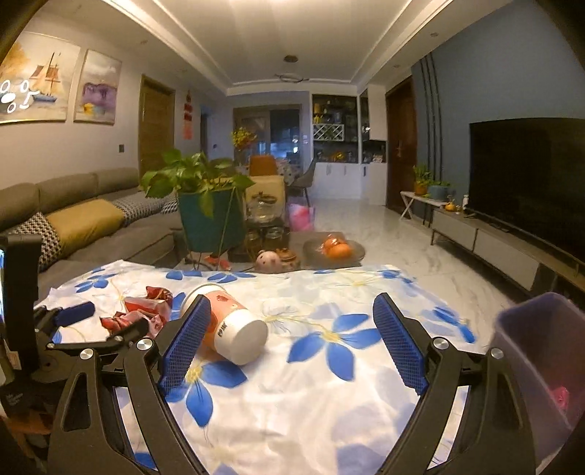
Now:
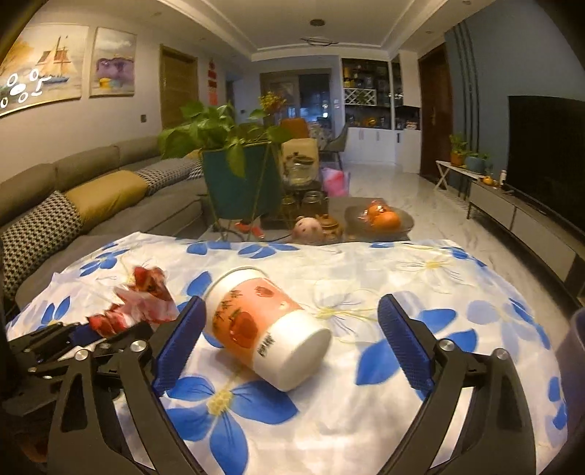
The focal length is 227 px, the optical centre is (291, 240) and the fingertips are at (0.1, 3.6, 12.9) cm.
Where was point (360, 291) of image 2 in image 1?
[297, 304]
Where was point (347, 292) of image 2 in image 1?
[288, 305]
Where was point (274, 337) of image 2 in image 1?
[227, 324]
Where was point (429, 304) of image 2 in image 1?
[347, 311]
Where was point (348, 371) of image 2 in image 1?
[282, 354]
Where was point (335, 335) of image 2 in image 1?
[275, 332]
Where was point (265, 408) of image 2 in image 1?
[225, 377]
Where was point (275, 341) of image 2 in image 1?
[228, 326]
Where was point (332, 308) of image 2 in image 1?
[276, 316]
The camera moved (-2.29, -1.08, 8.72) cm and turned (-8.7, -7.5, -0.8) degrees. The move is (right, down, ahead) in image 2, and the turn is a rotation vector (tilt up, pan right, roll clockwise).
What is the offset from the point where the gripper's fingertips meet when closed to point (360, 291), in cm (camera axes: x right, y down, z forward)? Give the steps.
Match in image 1: (297, 304)
Lens distortion: too large to triangulate
Depth by eye ~ 22.3 cm
Right of the camera ~ 7.1 cm
Down from the camera ~ 5.4 cm
From the fingertips = (right, down, depth) - fingertips = (7.1, 5.4, 22.3) - (0.1, 3.6, 12.9) = (7.0, 1.8, 9.4) cm
Between the fingers? no
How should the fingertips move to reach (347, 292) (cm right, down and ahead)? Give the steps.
Match in image 1: (288, 305)
Lens distortion: too large to triangulate
Depth by eye ~ 22.8 cm
Right of the camera ~ 5.9 cm
Down from the camera ~ 5.5 cm
From the fingertips = (right, down, depth) - fingertips = (5.9, 5.5, 22.8) - (0.1, 3.6, 12.9) = (5.8, 1.9, 9.9) cm
Between the fingers? no
